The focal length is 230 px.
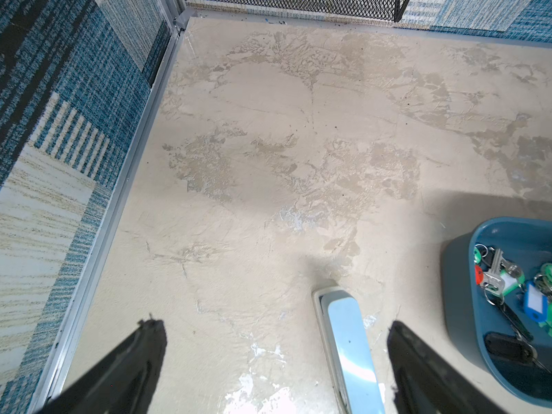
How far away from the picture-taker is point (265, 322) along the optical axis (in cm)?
29.3

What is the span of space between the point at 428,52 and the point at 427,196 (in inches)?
10.07

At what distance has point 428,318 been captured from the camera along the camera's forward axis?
11.39 inches

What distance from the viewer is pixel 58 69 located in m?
0.28

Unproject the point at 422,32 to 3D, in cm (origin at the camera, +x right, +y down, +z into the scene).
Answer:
(26.6, -29.7, 41.1)

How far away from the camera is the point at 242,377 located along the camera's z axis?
10.96 inches

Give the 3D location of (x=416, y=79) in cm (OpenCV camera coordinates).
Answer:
(23.8, -20.3, 38.6)

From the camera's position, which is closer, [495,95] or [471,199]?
[471,199]

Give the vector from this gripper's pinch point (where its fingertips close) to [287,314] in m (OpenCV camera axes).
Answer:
(0.014, 0.078, 0.199)

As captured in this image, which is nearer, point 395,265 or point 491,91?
point 395,265

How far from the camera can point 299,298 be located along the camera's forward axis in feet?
0.98

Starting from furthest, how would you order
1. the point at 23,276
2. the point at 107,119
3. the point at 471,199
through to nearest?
the point at 107,119, the point at 471,199, the point at 23,276

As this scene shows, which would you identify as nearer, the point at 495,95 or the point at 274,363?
the point at 274,363

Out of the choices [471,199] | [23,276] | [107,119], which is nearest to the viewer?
[23,276]

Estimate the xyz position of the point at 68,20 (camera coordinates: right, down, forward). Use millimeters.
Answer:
(-261, -220, 285)

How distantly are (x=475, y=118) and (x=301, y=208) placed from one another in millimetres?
310

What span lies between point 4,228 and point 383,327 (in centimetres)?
44.6

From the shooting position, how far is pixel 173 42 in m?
0.43

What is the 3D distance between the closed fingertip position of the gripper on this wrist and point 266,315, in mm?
215

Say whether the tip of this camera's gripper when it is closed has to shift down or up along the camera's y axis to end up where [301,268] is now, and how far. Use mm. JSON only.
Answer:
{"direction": "down", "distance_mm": 27}

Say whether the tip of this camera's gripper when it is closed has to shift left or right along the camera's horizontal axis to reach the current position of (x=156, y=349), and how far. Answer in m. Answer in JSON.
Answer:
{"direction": "left", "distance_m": 0.045}

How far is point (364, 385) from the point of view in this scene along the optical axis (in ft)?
0.73

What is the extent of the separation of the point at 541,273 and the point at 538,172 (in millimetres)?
139

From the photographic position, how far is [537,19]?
1.259 ft

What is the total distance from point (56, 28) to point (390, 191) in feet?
1.54

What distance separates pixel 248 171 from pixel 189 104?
0.16m

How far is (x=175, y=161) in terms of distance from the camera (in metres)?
0.36
